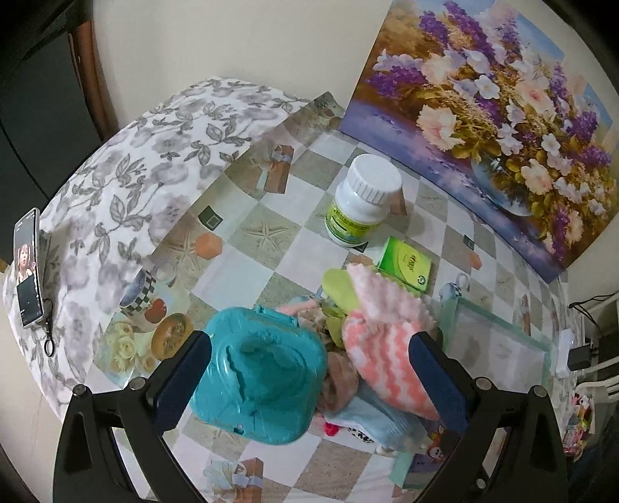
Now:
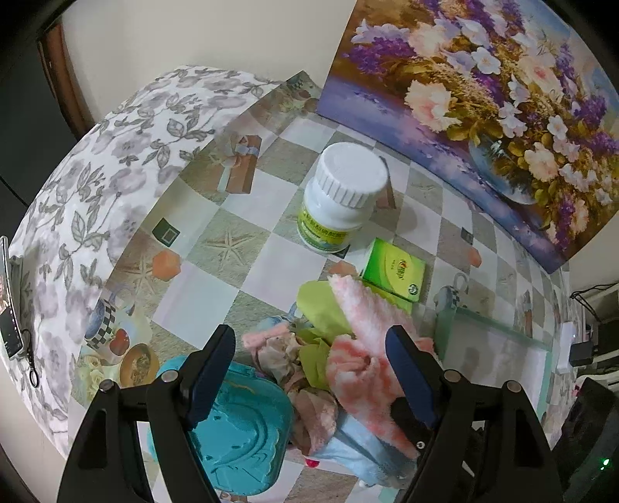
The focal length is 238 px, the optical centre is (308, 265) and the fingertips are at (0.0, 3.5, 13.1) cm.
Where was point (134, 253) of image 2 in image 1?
[180, 233]
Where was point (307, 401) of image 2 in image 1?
[335, 359]
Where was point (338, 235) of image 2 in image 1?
[362, 228]
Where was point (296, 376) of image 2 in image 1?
[324, 341]
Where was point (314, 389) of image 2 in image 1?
[340, 350]
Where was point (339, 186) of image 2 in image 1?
[366, 186]
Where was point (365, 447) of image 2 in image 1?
[383, 407]
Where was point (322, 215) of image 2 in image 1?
[350, 210]
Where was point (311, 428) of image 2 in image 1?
[337, 383]
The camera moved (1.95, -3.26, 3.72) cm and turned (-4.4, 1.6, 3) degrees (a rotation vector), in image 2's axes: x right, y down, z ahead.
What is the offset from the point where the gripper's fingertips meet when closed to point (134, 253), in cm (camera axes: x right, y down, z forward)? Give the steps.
In image 1: (180, 233)
Lens distortion: too large to triangulate
Depth ~ 17.7 cm
Right of the camera ~ -16.1 cm
Down from the camera ~ -1.1 cm
From the fingertips = (right, down, depth) - fingertips = (-16.1, -1.1, 17.7) - (0.0, 3.5, 13.1) = (-16.1, -4.6, 4.6) cm
Would closing now pinch that exact spot? no
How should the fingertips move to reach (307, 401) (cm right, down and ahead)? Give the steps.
In image 1: (335, 359)
Lens distortion: too large to triangulate
Depth ~ 13.9 cm
Right of the camera ~ -0.1 cm
Down from the camera ~ 9.0 cm
From the fingertips = (right, down, depth) - fingertips = (-0.1, 9.0, 13.9) - (0.0, 3.5, 13.1) = (-0.1, 5.5, 0.8) cm
Would closing now pinch that exact spot? no
